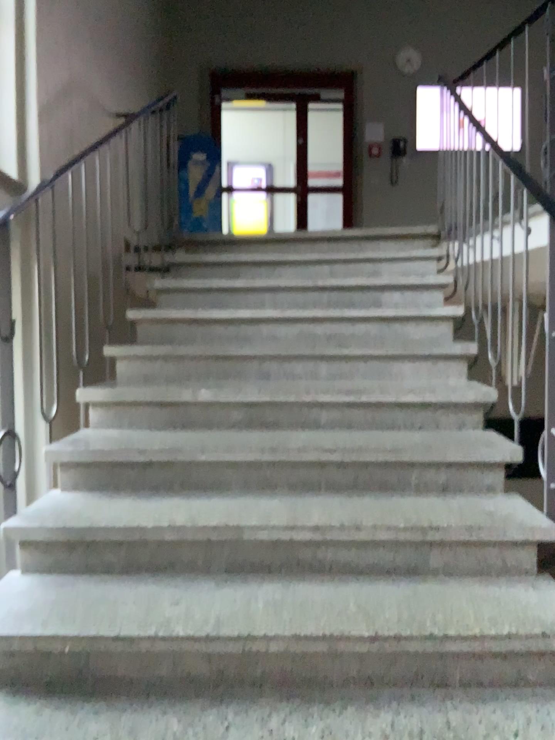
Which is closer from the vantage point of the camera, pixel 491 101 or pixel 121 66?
pixel 491 101

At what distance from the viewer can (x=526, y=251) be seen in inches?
84.1

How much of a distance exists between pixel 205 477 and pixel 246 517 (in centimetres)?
31

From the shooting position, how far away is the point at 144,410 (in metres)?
2.42

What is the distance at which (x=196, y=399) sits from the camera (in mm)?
2441

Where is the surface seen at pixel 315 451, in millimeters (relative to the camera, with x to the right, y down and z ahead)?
(134, 309, 2143)

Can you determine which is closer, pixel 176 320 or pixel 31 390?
pixel 31 390

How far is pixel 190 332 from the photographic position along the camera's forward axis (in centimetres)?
300

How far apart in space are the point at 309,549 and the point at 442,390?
0.92m

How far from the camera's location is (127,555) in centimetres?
184

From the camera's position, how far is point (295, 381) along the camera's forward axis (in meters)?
2.53

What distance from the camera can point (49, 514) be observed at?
74.6 inches

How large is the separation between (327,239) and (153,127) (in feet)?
3.92

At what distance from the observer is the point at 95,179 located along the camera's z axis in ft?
10.3

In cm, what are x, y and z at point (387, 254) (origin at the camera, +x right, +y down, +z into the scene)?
(64, -62, 354)

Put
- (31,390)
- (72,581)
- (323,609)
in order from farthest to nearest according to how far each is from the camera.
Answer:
(31,390)
(72,581)
(323,609)

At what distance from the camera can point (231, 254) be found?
365 cm

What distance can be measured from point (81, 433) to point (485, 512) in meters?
1.42

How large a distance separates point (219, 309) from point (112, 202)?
729mm

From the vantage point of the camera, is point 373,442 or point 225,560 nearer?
point 225,560

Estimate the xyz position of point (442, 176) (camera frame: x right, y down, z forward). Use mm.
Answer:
(793, -886, 2949)

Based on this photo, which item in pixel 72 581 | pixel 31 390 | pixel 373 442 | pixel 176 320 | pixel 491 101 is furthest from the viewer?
pixel 491 101

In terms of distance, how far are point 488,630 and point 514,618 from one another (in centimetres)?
8
